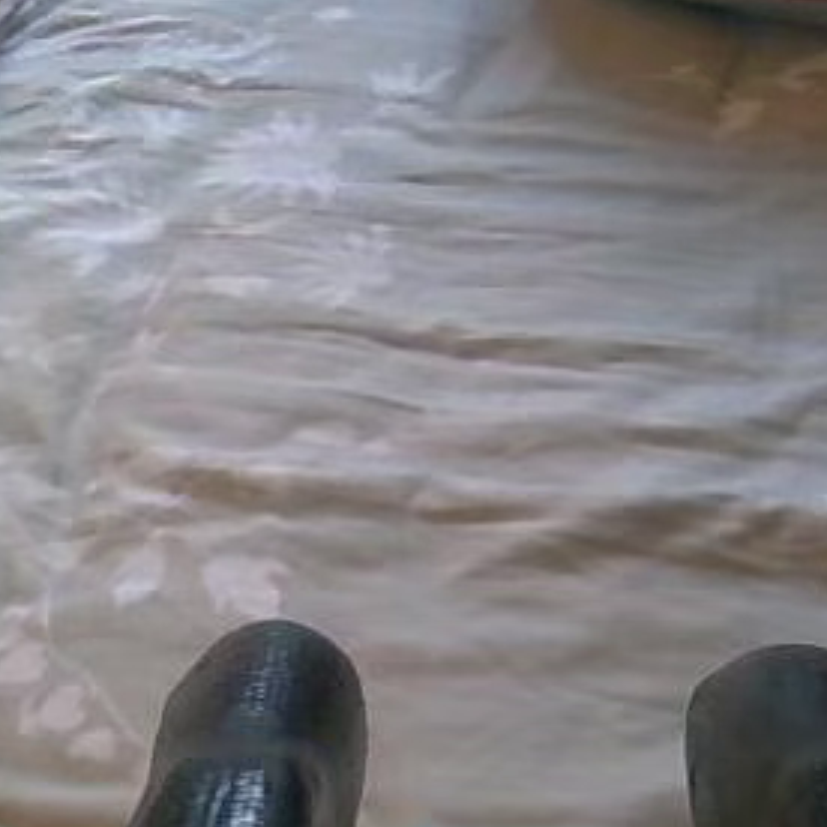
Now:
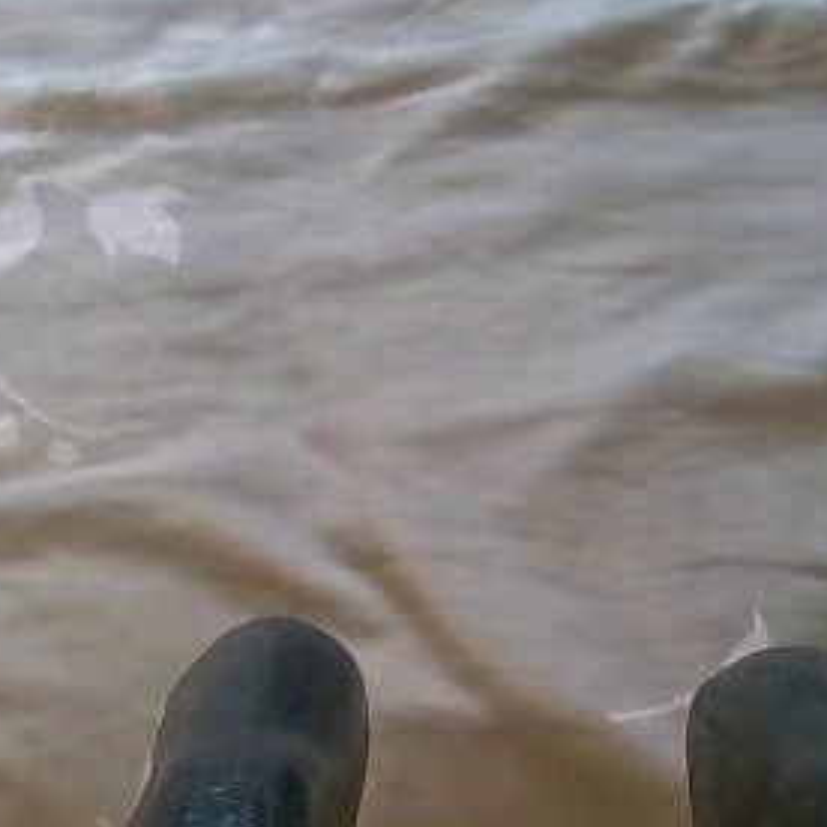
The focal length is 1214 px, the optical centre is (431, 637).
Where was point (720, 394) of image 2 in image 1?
hidden
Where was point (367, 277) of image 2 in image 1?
[429, 668]
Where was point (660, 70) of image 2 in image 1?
[695, 540]
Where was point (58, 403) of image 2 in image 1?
[151, 727]
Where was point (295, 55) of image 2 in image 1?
[401, 472]
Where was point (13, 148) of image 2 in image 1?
[153, 503]
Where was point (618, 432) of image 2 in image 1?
out of view
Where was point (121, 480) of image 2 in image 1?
hidden
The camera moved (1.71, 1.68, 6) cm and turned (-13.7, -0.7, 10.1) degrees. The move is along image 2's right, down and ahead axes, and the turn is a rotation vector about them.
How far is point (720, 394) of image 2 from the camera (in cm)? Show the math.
Match in image 1: hidden, so can't triangulate
Depth ≈ 33.4 cm
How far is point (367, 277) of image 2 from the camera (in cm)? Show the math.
Match in image 1: (429, 668)
Lens distortion: small
Without the rotation = (429, 668) rotated by (13.7, 0.7, -10.1) degrees = (424, 374)
Parallax in y = 374 - 277 = 97 px
Pixels from centre = 374 - 637 = -263 px
Depth = (focal length · move down - pixels from centre · move ahead) / parallax = (1214 · 1.68 - (-263) · 6) / 97 = (2039.52 - (-1578)) / 97 = 3617.52 / 97 = 37.3 cm
